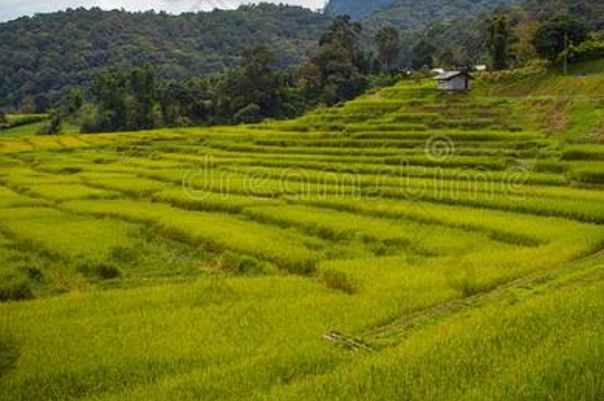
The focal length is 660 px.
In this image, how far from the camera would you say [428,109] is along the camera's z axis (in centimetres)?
5018

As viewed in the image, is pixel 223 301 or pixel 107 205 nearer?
pixel 223 301

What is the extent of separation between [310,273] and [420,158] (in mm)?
18970

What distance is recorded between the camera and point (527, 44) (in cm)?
6269

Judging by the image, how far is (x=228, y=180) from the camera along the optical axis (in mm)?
34410

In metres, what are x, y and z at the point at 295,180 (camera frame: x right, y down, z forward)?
(-0.33, -1.03, 33.17)

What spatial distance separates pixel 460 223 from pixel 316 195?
8.93 metres

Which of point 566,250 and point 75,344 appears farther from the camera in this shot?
point 566,250

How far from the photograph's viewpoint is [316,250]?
19381 millimetres

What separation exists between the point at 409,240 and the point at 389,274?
4.15 metres

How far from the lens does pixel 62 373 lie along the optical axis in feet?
33.0

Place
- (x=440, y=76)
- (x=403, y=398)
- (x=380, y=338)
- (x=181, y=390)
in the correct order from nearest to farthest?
(x=403, y=398), (x=181, y=390), (x=380, y=338), (x=440, y=76)

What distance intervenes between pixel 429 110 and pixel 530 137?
14.9 metres

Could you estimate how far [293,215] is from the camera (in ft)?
78.4

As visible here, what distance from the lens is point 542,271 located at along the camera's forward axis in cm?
1489

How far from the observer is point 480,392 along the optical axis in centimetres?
699

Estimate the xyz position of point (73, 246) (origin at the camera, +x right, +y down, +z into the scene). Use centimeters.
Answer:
(-681, 137, 2051)

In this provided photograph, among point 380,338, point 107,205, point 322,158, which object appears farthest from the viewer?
point 322,158

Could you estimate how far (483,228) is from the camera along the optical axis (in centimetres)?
2012

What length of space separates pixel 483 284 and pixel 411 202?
11394mm

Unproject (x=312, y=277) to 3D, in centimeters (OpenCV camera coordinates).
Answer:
(27, 192, 1650)

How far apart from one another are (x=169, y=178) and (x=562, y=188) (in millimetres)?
20676

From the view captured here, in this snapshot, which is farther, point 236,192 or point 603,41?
point 603,41
